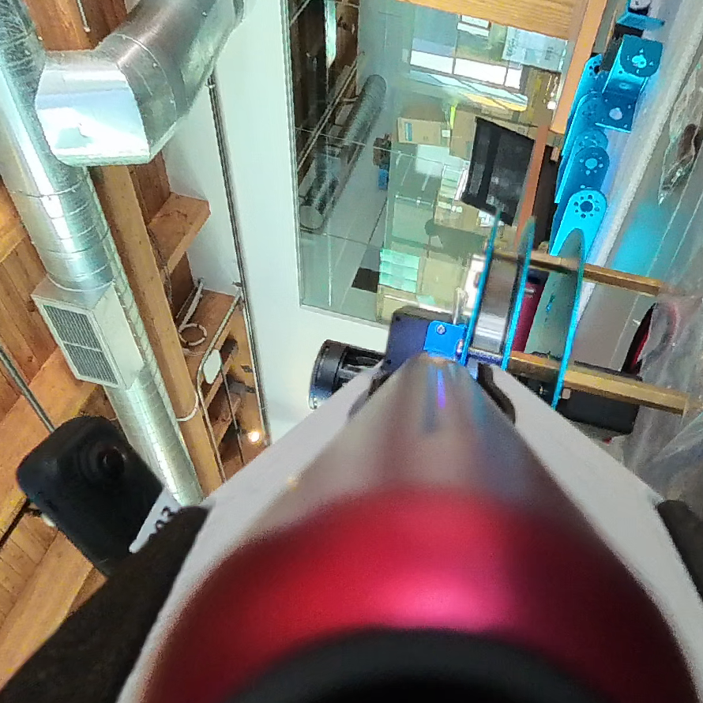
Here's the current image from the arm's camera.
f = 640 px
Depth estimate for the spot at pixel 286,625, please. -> 1.8 in
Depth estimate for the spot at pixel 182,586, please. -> 3.2 in
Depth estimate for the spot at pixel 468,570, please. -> 1.8 in
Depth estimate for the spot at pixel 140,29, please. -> 127.3 in
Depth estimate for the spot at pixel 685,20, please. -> 13.1 in
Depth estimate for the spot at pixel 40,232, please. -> 133.9 in
